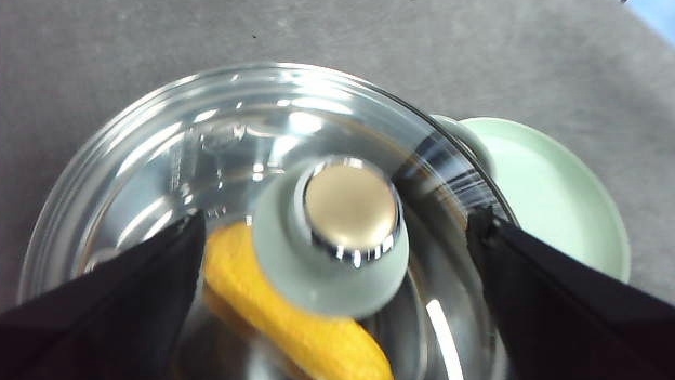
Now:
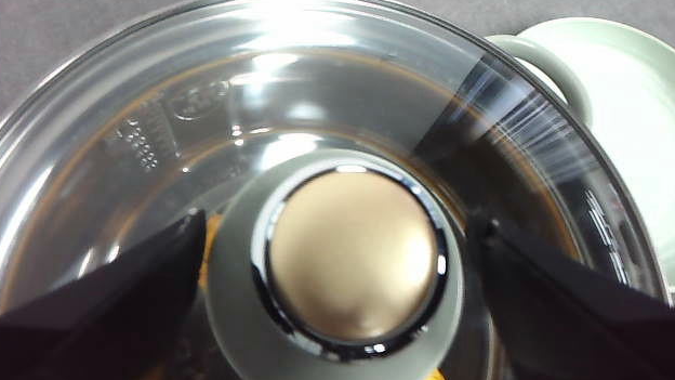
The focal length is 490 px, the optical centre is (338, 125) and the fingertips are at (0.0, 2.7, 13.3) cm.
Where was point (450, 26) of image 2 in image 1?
[406, 104]
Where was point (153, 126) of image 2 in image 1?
[187, 153]
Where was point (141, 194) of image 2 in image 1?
[175, 201]
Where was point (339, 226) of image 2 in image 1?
[343, 192]
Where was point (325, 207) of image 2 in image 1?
[335, 182]
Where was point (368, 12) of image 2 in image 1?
[348, 88]
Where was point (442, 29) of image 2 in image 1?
[400, 105]
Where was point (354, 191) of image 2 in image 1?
[351, 176]
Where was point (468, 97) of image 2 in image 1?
[421, 159]
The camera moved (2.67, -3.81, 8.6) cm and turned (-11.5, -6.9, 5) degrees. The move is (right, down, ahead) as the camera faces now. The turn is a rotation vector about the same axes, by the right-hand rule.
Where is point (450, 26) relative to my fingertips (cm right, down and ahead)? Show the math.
Same point in image 1: (406, 104)
Lens distortion: small
Without the rotation = (406, 104) rotated by (11.5, 6.9, -5) degrees = (464, -8)
Disparity in y = -8 − 26 = -34 px
Pixels from centre = -8 − 125 = -133 px
Depth = (focal length × move down − pixels from centre × move ahead) ÷ disparity = (490 × (-3.81) − (-133) × 8.6) ÷ (-34) = (-1866.9 − (-1143.8)) ÷ (-34) = -723.1 ÷ (-34) = 21.3 cm
Right of the camera = (x − centre x) × depth ÷ focal length = (450 − 338) × 21.3 ÷ 490 = 4.9 cm
Down from the camera = (y − centre y) × depth ÷ focal length = (26 − 125) × 21.3 ÷ 490 = -4.3 cm
Offset = (right, down, depth) − fingertips = (4.9, -4.3, 21.3) − (0.0, 2.7, 13.3) = (4.9, -7.0, 8.0) cm
Between the fingers? no
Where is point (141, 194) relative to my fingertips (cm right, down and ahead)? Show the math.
Same point in image 1: (175, 201)
Lens distortion: small
Without the rotation = (175, 201) rotated by (11.5, 6.9, -5) degrees = (243, 112)
Disparity in x = 243 − 141 = 102 px
Pixels from centre = 243 − 338 = -95 px
Depth = (focal length × move right − pixels from centre × move ahead) ÷ disparity = (490 × 2.67 − (-95) × 8.6) ÷ 102 = (1308.3 − (-817)) ÷ 102 = 2125.3 ÷ 102 = 20.8 cm
Right of the camera = (x − centre x) × depth ÷ focal length = (141 − 338) × 20.8 ÷ 490 = -8.4 cm
Down from the camera = (y − centre y) × depth ÷ focal length = (194 − 125) × 20.8 ÷ 490 = 2.9 cm
Offset = (right, down, depth) − fingertips = (-8.4, 2.9, 20.8) − (0.0, 2.7, 13.3) = (-8.4, 0.2, 7.5) cm
Between the fingers? no
